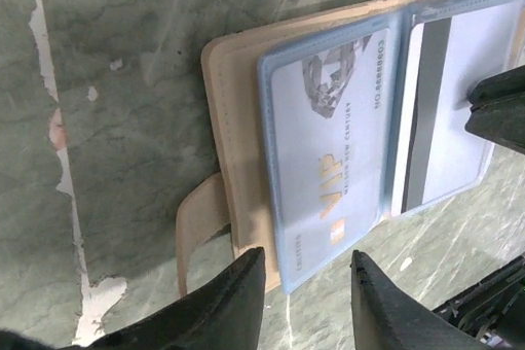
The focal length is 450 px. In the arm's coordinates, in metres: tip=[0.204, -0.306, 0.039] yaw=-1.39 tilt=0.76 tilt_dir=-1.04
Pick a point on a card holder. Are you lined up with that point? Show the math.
Card holder: at (234, 199)
Where the gripper would land if lowered vertically: (282, 237)
Offset right in the image ≈ -0.012 m
Offset up in the image ≈ 0.018 m
Image right, in the arm's axes = (cos(yaw), sin(yaw)) = (cos(-1.39), sin(-1.39)) = (0.180, -0.984)
Image up, in the arm's axes = (-sin(yaw), cos(yaw)) = (0.984, 0.180)
Move = offset right × image right + offset up × image up = -0.012 × (0.180, -0.984) + 0.018 × (0.984, 0.180) = (0.016, 0.015) m
New position = tip + move = (0.204, -0.306) + (0.016, 0.015) = (0.220, -0.291) m
Distance to move = √(0.016² + 0.015²) = 0.022 m
Lined up (within 0.02 m)? 0.022 ≥ 0.02, so no
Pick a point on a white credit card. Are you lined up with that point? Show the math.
White credit card: at (331, 90)
Where the gripper would land if lowered vertically: (282, 237)
Offset right in the image ≈ 0.023 m
Offset up in the image ≈ 0.048 m
Image right, in the arm's axes = (cos(yaw), sin(yaw)) = (cos(-1.39), sin(-1.39)) = (0.180, -0.984)
Image up, in the arm's axes = (-sin(yaw), cos(yaw)) = (0.984, 0.180)
Move = offset right × image right + offset up × image up = 0.023 × (0.180, -0.984) + 0.048 × (0.984, 0.180) = (0.051, -0.014) m
New position = tip + move = (0.204, -0.306) + (0.051, -0.014) = (0.255, -0.320) m
Distance to move = √(0.051² + (-0.014)²) = 0.053 m
Lined up (within 0.02 m)? 0.053 ≥ 0.02, so no
